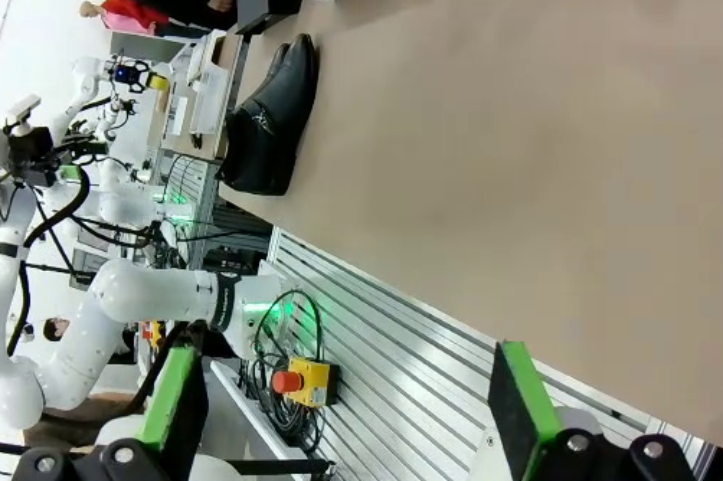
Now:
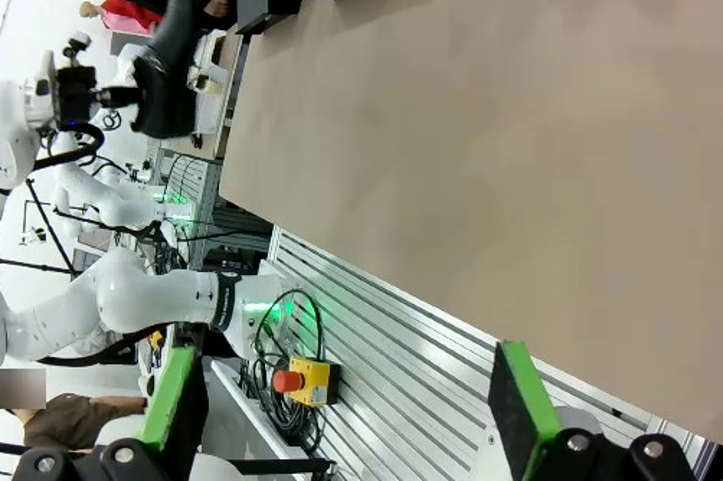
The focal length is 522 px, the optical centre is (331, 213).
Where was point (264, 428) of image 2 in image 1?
[263, 428]
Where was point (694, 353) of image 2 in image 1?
[693, 356]
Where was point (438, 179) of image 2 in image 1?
[438, 180]
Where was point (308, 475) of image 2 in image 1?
[307, 476]
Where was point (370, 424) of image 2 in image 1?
[370, 425]
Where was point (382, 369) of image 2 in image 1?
[381, 370]
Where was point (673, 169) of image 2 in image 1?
[672, 171]
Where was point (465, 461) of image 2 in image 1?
[465, 462]
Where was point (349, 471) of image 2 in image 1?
[348, 472]
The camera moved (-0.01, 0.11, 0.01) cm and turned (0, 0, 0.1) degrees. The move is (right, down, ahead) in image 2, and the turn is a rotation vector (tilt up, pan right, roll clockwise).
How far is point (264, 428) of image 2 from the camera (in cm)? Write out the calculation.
Match in image 1: (263, 428)
Lens distortion: too large to triangulate
Depth by eye ~ 100.2 cm
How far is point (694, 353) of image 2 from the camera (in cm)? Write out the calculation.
Match in image 1: (693, 356)
Lens distortion: too large to triangulate
Depth by eye ~ 24.7 cm
